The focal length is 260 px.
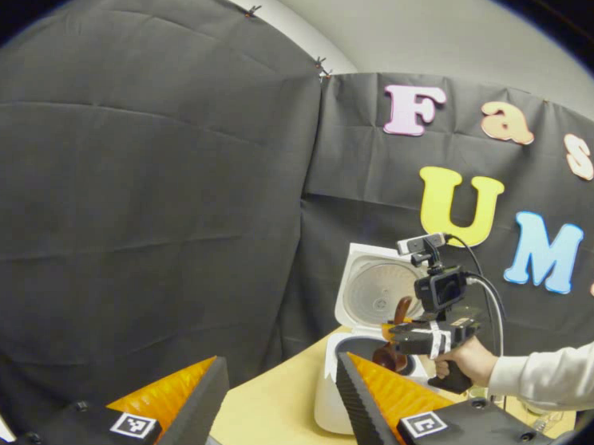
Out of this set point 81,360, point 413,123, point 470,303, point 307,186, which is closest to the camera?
point 81,360

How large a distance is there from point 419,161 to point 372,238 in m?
0.439

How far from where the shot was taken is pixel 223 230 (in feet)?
2.932

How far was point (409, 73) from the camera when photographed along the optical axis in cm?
101.6

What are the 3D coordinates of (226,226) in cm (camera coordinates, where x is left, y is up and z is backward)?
(25.6, -1.2, -89.9)

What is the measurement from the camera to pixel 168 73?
0.604 metres

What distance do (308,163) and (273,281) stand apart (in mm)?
675

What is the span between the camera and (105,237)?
0.556 m

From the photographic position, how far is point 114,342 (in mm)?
560

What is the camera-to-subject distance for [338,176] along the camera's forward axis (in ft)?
3.834

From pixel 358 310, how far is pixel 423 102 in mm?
1082

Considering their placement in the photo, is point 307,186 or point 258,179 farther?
point 307,186

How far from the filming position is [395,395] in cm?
8.2

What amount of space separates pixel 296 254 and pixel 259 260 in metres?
0.251

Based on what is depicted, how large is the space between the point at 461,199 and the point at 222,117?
3.191 feet

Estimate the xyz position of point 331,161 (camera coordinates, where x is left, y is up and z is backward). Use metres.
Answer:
(-0.168, 0.337, -1.193)

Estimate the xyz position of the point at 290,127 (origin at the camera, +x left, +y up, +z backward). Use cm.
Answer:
(2.6, 49.9, -109.4)

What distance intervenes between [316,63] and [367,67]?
1531 mm

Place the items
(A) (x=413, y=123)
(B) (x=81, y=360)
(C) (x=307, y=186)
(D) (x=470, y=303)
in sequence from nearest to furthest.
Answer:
1. (B) (x=81, y=360)
2. (D) (x=470, y=303)
3. (A) (x=413, y=123)
4. (C) (x=307, y=186)

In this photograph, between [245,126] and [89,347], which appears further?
[245,126]

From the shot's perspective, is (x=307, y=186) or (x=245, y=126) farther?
(x=307, y=186)

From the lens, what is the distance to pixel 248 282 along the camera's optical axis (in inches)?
39.67

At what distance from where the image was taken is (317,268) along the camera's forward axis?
3.859ft
